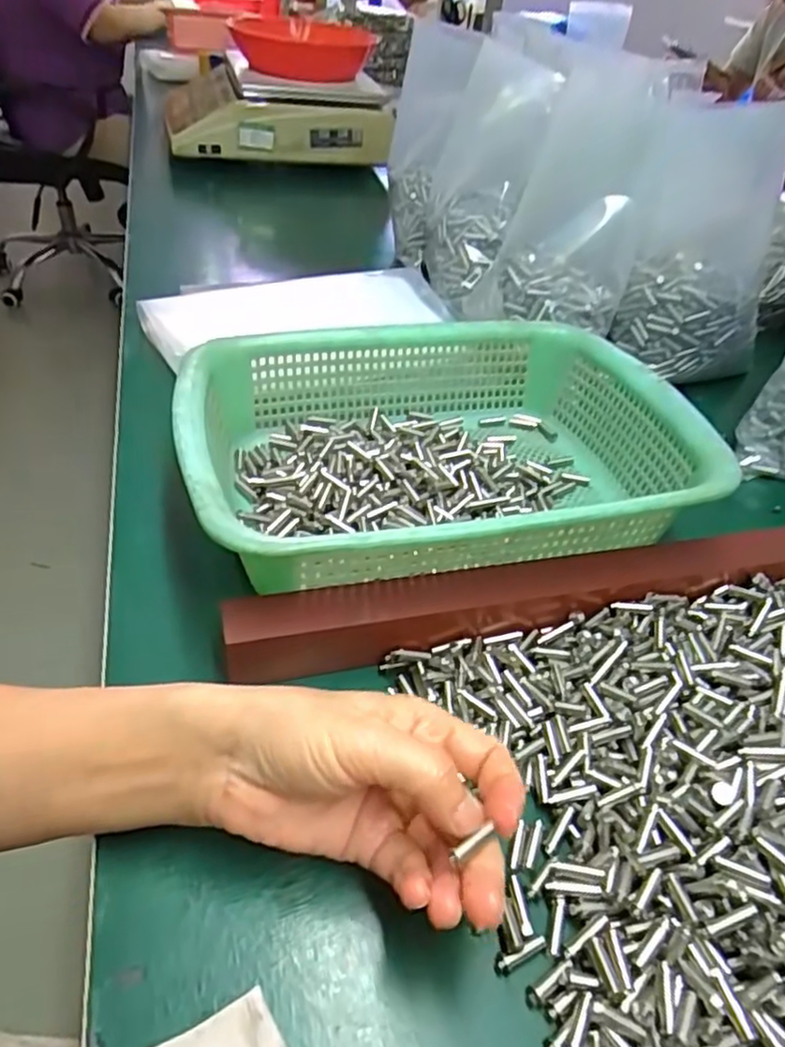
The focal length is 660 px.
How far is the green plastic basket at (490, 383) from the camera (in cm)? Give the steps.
Opposite edges: (182, 479), (707, 418)
Real size ≈ 32.8 cm
Apparent size = √((707 − 182)² + (479 − 418)²) = 529 px
Depth = focal length × real size / apparent size = 660 × 32.8 / 529 = 40.9 cm
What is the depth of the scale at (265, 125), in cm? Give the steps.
Opposite edges: (165, 109), (395, 121)
Real size ≈ 36.8 cm
Apparent size = √((395 − 165)² + (121 − 109)²) = 230 px
Depth = focal length × real size / apparent size = 660 × 36.8 / 230 = 105.6 cm
